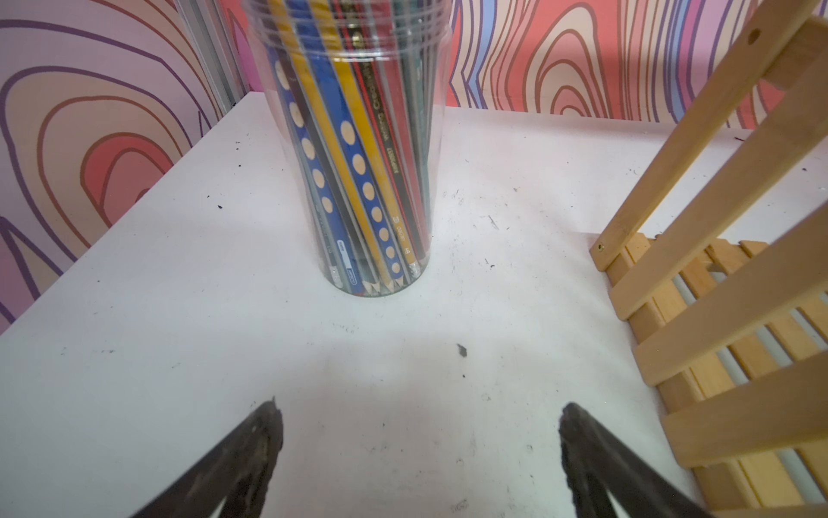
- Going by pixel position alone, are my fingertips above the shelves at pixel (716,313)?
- no
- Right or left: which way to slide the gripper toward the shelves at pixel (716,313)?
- right
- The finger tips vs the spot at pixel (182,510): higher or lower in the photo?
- higher
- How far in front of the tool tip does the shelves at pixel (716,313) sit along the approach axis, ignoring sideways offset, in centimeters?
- about 4.5 cm
